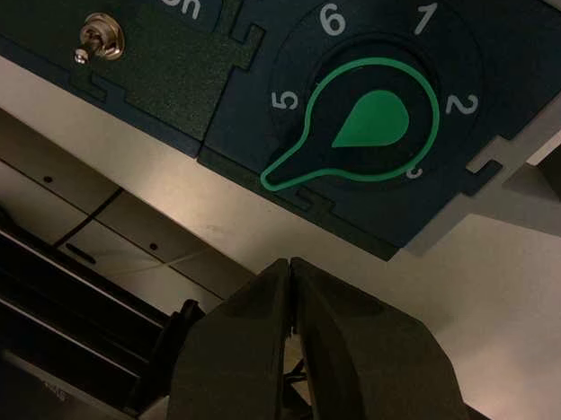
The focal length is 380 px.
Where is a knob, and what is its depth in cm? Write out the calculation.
Pixel: (359, 126)
Opposite edges: (342, 51), (353, 181)
Size in the image = sqrt((353 - 342)^2 + (181 - 51)^2) = 130 px
Actual size ≈ 4.3 cm
Depth = focal length * actual size / size in the image = 380 * 4.3 / 130 = 12.6 cm
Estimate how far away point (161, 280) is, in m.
0.47
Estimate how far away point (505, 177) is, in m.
0.14
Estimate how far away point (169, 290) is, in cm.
47.9
